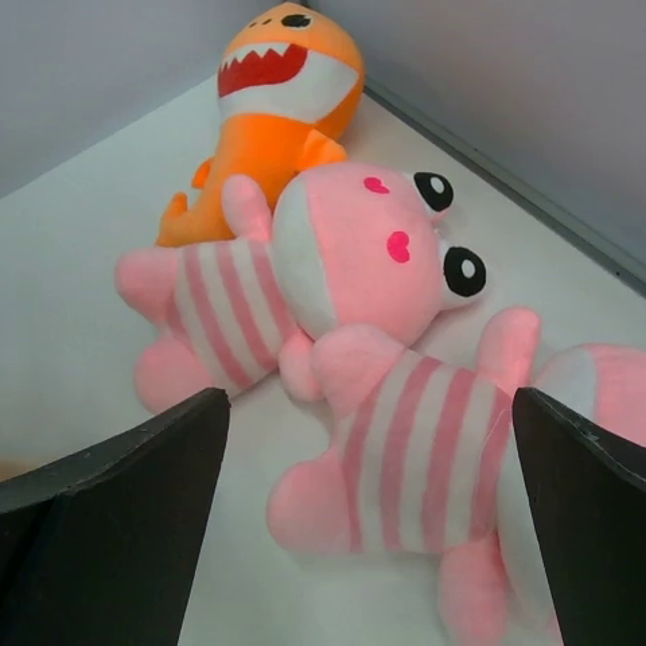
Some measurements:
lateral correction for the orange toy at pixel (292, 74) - Left.
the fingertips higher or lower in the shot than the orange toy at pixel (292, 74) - Lower.
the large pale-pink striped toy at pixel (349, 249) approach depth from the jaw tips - 12.1 cm.
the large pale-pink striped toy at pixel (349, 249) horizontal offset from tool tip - 1.3 cm left.
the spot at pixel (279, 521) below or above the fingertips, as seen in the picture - Below.
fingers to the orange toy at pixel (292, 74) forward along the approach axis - 27.8 cm.
